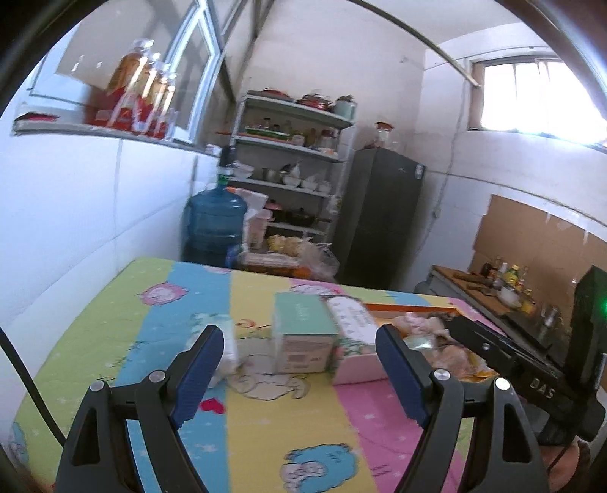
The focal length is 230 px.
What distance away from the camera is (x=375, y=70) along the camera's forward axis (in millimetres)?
1848

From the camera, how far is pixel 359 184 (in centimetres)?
199.6

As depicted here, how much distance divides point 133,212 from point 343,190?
214.7 cm

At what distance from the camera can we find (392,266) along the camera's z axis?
2.183 meters

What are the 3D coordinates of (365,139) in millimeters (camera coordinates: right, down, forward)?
(692, -1344, 2175)

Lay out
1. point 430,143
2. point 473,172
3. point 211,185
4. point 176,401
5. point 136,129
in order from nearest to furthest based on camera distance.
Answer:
point 176,401 < point 136,129 < point 211,185 < point 473,172 < point 430,143

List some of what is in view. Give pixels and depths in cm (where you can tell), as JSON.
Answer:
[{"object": "small white soft pack", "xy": [227, 352]}, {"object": "teal box", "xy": [303, 325], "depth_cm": 25.8}, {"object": "tabletop", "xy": [265, 428], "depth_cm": 18.6}]

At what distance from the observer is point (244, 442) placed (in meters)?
0.166

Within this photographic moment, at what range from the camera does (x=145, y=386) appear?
6.2 centimetres

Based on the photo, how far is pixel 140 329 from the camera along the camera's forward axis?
0.257m

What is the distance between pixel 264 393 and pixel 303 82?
8.340 ft

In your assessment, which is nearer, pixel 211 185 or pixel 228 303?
pixel 228 303

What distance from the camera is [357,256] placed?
2064mm

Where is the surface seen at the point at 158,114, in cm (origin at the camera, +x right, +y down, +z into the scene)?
(-32.6, -34.5, 37.5)

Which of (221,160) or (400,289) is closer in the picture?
(221,160)

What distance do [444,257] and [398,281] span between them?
2.079 ft

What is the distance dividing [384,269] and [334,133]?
57.17 inches

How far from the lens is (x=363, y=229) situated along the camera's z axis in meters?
1.977
